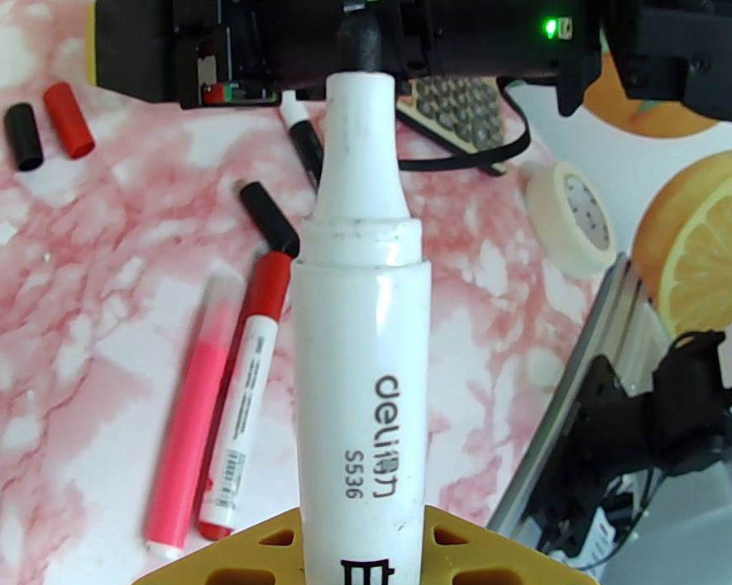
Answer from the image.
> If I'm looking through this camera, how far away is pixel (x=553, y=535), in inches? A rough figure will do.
14 inches
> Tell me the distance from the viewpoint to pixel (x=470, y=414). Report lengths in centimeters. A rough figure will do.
35 centimeters
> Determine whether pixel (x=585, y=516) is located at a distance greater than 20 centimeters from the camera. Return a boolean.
true
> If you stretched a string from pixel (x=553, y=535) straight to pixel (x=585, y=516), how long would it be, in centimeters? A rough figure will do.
4 centimeters
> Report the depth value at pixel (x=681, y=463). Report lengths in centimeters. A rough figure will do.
33 centimeters
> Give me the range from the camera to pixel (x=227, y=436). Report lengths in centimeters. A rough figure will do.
23 centimeters
